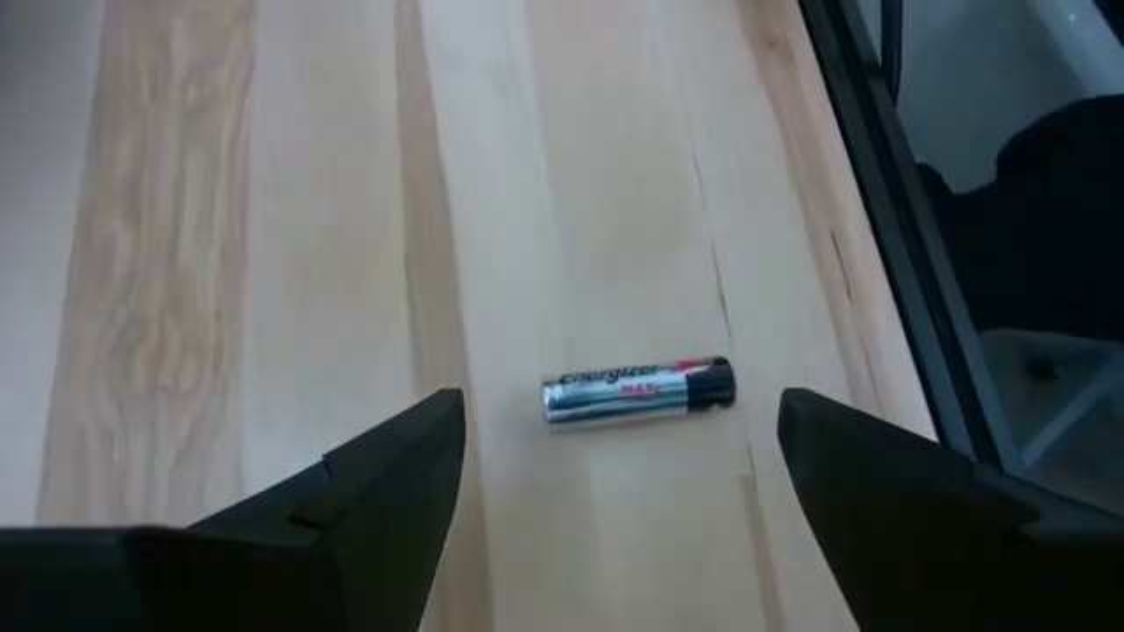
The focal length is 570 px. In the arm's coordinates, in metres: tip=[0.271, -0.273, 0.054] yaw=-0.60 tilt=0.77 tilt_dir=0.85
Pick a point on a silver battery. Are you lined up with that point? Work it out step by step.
Silver battery: pixel (636, 390)
Spot straight below the gripper: (585, 462)
Error right in the image ≈ 0.011 m
Error up in the image ≈ 0.015 m
Image right, in the arm's axes = (cos(yaw), sin(yaw)) = (cos(-0.60), sin(-0.60)) = (0.825, -0.565)
Image up, in the arm's axes = (-sin(yaw), cos(yaw)) = (0.565, 0.825)
Move = error right · image right + error up · image up = 0.011 · (0.825, -0.565) + 0.015 · (0.565, 0.825) = (0.018, 0.006) m
Target = tip + move = (0.271, -0.273) + (0.018, 0.006) = (0.289, -0.267) m
Length of the move = √(0.018² + 0.006²) = 0.019 m
Lined up (within 0.02 m)? 0.019 < 0.02, so yes
